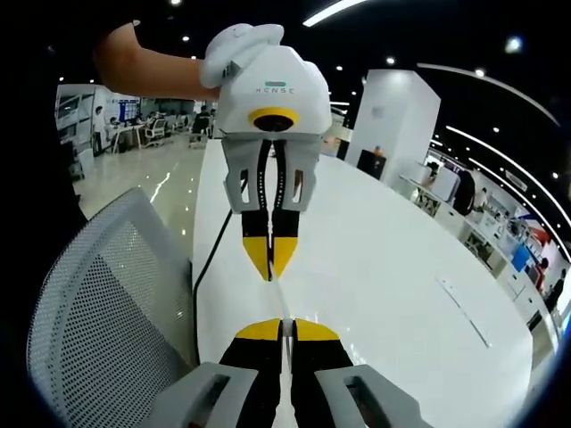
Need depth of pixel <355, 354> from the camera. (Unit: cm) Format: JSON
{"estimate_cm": 21.5}
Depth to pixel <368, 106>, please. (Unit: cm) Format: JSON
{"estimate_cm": 215.0}
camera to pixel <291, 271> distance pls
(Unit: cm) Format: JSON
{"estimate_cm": 33.9}
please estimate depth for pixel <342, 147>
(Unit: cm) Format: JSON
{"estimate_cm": 320.5}
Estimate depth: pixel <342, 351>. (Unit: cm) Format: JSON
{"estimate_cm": 6.8}
